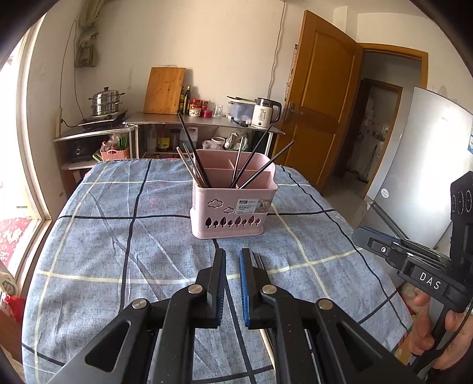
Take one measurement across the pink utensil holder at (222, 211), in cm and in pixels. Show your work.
Real size ≈ 14.5 cm
Edge pixels: (193, 192), (272, 200)
Size in pixels = √((272 − 193)² + (200 − 192)²) = 79 px
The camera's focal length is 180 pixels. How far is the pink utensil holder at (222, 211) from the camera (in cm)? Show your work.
Distance from the camera = focal length × real size / size in pixels = 180 × 14.5 / 79 = 33.0 cm
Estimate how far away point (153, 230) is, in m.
0.328
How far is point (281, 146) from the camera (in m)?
1.518
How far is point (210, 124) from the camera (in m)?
1.175
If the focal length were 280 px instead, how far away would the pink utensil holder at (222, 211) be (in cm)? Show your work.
Distance from the camera = focal length × real size / size in pixels = 280 × 14.5 / 79 = 51.4 cm
